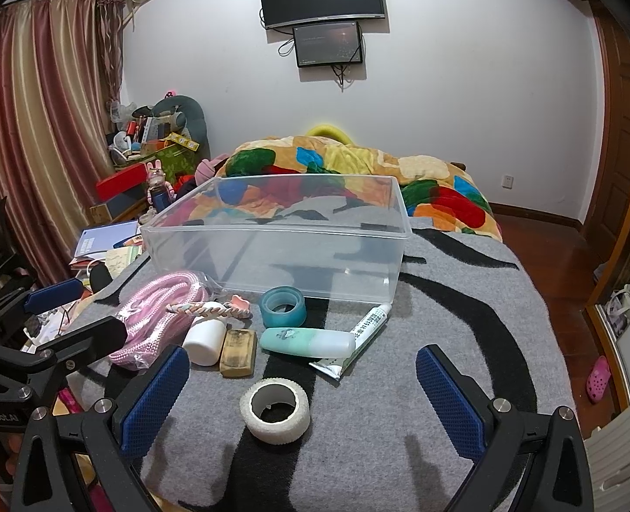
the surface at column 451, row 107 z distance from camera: 136.3 centimetres
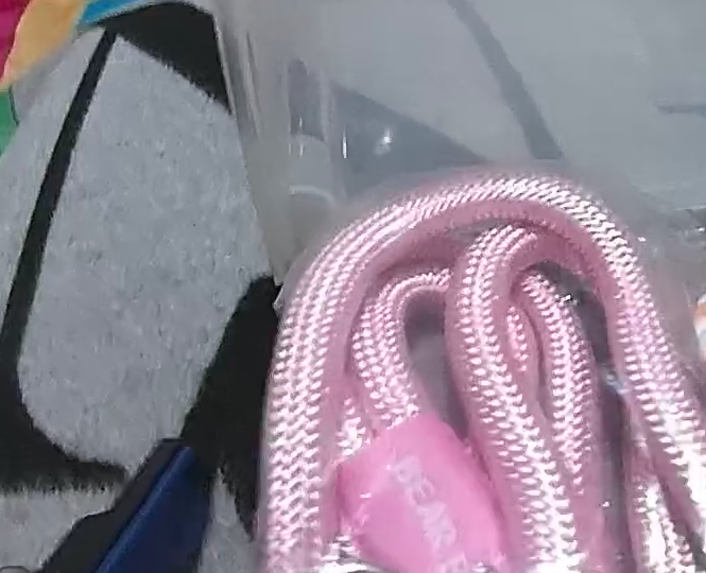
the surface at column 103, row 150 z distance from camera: 19.1 centimetres
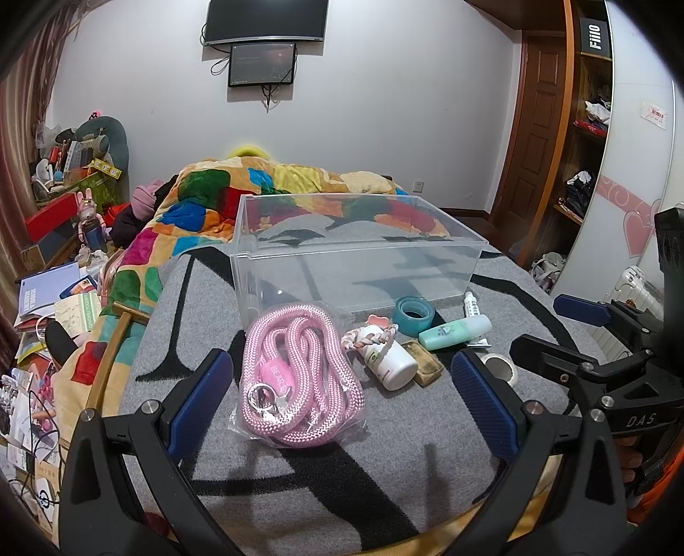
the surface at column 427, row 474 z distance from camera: 12.3 centimetres
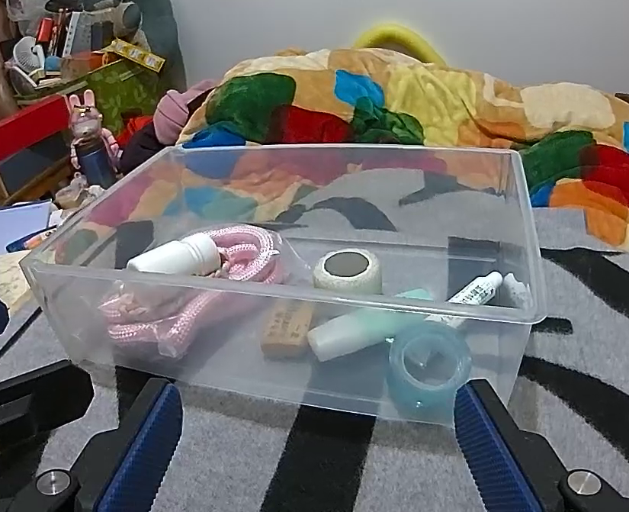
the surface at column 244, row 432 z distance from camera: 21.0 centimetres
